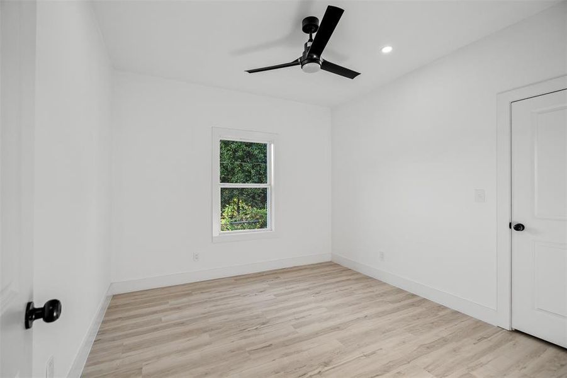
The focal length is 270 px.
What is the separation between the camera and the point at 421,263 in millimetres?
3271

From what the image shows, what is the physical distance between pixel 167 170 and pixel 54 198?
2.23 meters

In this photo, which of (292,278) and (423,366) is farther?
(292,278)

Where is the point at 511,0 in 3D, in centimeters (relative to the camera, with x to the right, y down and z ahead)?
(184, -152, 216)

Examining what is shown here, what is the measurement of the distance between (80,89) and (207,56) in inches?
58.2

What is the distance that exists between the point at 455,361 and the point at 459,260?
45.8 inches

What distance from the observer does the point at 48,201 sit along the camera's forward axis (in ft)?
4.48

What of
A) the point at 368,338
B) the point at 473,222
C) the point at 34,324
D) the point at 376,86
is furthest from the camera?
the point at 376,86

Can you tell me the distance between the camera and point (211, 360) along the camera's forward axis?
80.9 inches

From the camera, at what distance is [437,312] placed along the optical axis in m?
2.84

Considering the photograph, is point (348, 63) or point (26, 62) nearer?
point (26, 62)

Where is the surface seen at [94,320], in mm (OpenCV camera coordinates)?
(-1715, 1192, 2438)

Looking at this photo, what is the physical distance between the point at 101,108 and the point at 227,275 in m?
2.63

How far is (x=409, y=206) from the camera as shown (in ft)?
11.3

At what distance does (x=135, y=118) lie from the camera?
11.3ft

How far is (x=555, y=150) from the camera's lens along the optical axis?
2223 mm

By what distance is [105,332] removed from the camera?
2414mm

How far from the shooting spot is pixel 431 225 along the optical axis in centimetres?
318

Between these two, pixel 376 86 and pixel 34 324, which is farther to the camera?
pixel 376 86

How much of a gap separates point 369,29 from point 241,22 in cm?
121

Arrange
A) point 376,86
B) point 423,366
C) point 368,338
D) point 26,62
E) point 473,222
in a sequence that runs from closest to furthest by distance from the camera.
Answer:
1. point 26,62
2. point 423,366
3. point 368,338
4. point 473,222
5. point 376,86

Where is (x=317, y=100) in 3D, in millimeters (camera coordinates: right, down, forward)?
(570, -1483, 4500)

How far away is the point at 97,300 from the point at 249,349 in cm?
157
